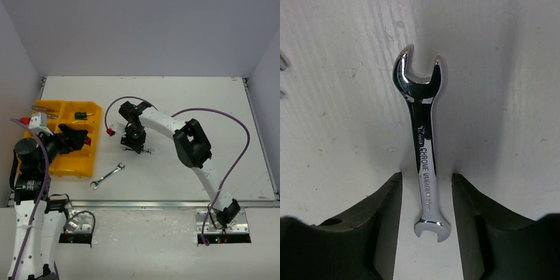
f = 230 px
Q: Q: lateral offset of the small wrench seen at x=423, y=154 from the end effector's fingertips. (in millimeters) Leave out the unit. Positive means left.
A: +2
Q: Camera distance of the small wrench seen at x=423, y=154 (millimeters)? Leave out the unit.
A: 136
